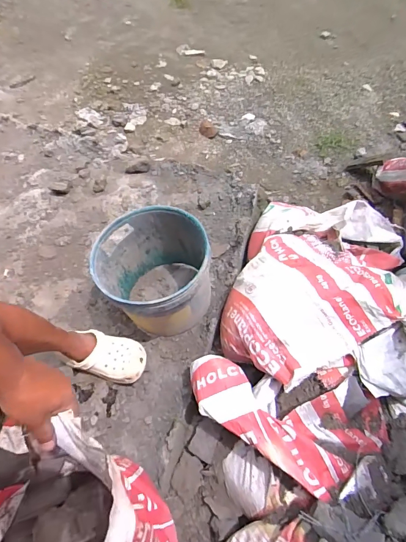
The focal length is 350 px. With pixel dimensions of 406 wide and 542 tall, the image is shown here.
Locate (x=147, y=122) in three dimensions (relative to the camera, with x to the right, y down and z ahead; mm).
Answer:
(-290, -773, 1814)

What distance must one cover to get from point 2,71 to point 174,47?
3.493 ft

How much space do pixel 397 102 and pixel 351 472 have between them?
6.292 feet

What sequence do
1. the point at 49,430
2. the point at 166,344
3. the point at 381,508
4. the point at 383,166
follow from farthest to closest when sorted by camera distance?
the point at 383,166 → the point at 166,344 → the point at 381,508 → the point at 49,430

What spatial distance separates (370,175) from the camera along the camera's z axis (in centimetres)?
151.3

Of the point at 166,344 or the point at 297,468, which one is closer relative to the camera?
the point at 297,468

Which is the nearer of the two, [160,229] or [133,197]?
[160,229]

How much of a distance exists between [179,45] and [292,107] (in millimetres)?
928

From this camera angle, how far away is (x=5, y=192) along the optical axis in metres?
1.512

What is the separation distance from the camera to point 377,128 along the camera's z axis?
1.742 m

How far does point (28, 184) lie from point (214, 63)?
1.335 metres

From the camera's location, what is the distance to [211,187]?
4.747 feet

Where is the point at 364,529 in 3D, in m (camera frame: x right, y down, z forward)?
(0.299, 0.480, 0.649)

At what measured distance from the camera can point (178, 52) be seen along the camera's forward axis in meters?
2.196

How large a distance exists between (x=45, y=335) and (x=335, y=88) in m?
1.998

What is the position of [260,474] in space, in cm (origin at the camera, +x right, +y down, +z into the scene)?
(13.0, 45.6, 78.4)

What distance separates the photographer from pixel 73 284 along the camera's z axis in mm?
1215

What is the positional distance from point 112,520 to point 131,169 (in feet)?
4.424

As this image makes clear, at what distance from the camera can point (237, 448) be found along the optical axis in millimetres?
852

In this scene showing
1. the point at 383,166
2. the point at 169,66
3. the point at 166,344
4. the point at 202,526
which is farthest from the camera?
the point at 169,66

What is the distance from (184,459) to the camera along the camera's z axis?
891 mm

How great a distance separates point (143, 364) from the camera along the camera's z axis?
968 millimetres
